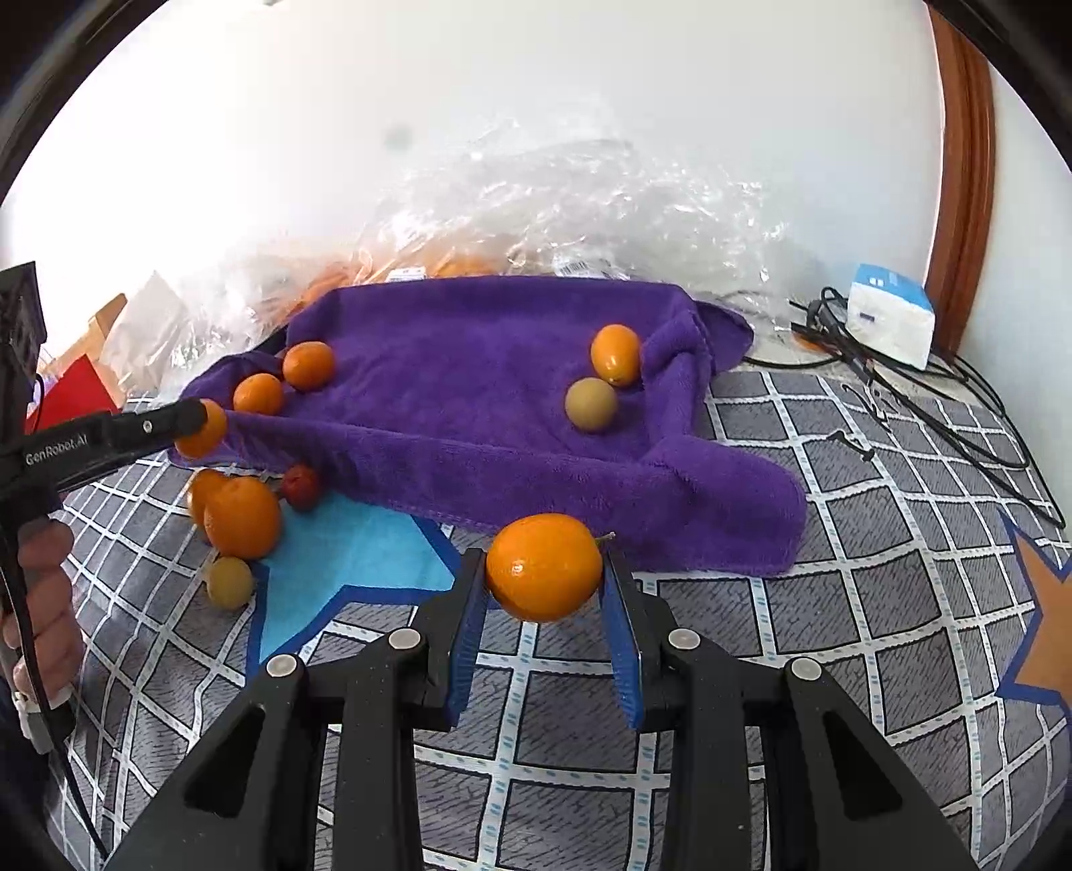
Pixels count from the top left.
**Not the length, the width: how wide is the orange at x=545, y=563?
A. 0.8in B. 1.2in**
B. 1.2in

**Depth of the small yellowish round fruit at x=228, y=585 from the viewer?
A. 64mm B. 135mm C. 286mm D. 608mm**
B. 135mm

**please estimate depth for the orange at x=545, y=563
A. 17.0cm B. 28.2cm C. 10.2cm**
C. 10.2cm

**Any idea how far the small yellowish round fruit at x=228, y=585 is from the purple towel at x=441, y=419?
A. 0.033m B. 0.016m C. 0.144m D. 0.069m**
C. 0.144m

